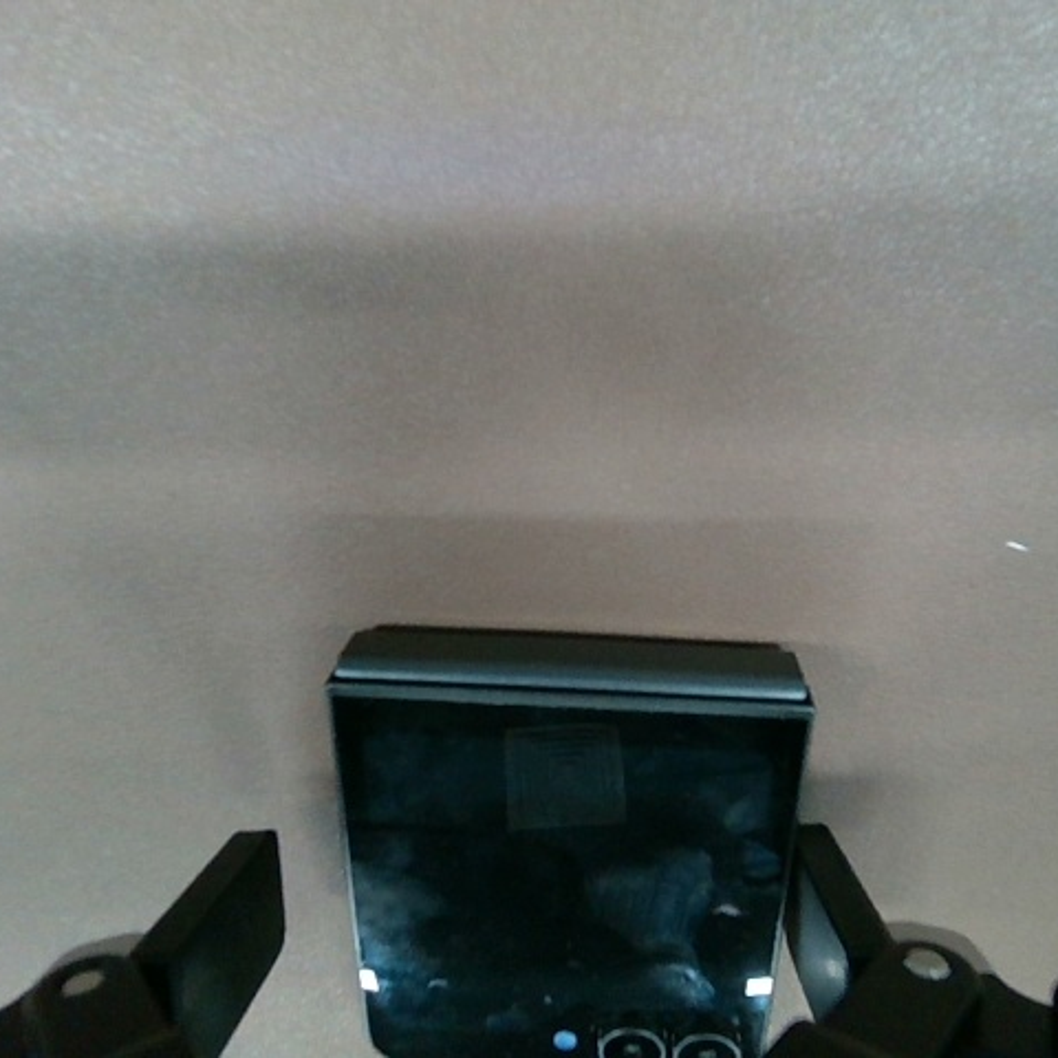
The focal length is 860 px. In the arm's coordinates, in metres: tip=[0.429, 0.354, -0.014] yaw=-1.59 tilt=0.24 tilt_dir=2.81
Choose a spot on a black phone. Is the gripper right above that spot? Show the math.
Black phone: at (567, 862)
Where the gripper would land: (533, 842)
Gap right in the image ≈ 0.009 m
Gap up in the image ≈ 0.014 m (measured in the arm's xy plane; from this camera angle, the point appears below the landing spot)
Image right, in the arm's axes = (cos(yaw), sin(yaw)) = (cos(-1.59), sin(-1.59)) = (-0.019, -1.000)
Image up, in the arm's axes = (-sin(yaw), cos(yaw)) = (1.000, -0.019)
Move = gap right × image right + gap up × image up = 0.009 × (-0.019, -1.000) + 0.014 × (1.000, -0.019) = (0.014, -0.009) m
Target = tip + move = (0.429, 0.354) + (0.014, -0.009) = (0.443, 0.345) m
Distance to move = √(0.014² + (-0.009)²) = 0.017 m
Lined up (within 0.02 m)? 0.017 < 0.02, so yes
